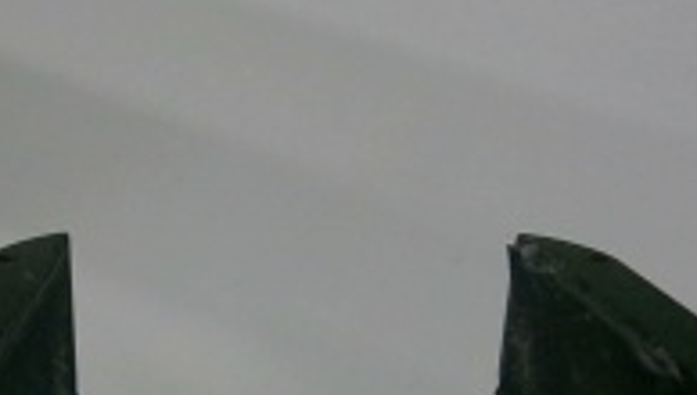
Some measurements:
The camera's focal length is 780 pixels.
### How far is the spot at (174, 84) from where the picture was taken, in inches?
10.6 inches

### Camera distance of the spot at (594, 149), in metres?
0.271 metres

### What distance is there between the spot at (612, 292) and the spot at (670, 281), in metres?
0.160 metres

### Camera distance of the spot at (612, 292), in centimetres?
8.9 centimetres

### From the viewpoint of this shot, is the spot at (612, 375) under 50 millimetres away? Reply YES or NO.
NO

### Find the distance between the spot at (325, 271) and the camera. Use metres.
0.222 metres

